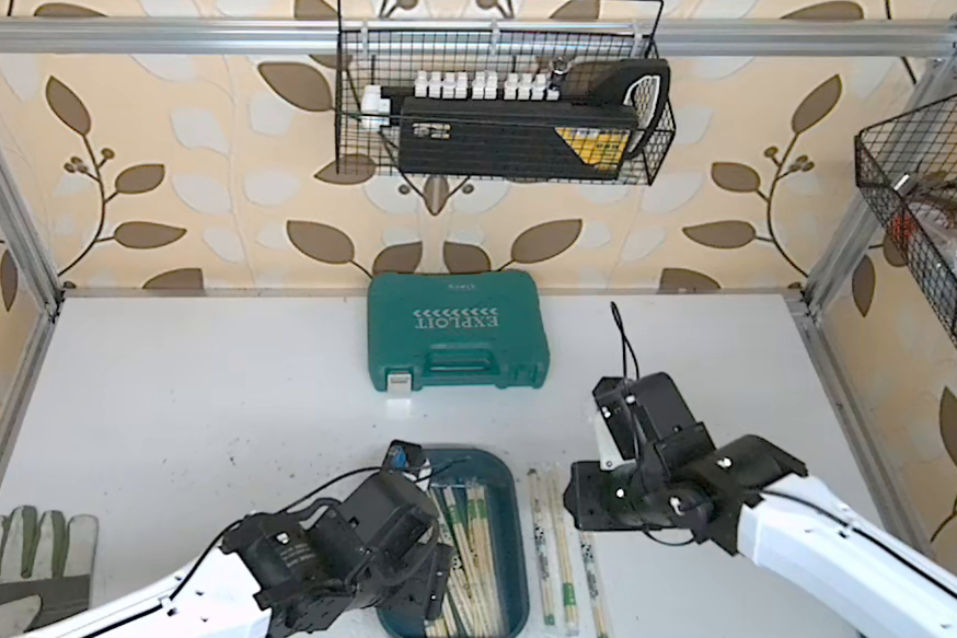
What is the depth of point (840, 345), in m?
1.234
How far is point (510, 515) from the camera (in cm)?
92.8
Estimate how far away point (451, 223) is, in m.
1.163
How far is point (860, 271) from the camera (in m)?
1.189
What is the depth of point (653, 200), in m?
1.137
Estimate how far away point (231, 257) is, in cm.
121.3
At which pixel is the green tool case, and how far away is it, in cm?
(427, 328), 111.7 cm
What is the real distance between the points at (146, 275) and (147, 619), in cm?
84.3
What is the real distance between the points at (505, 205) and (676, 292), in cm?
33.2
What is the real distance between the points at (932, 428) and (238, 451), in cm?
88.2
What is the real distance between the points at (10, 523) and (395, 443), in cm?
52.6
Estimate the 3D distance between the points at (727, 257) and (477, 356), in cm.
42.8
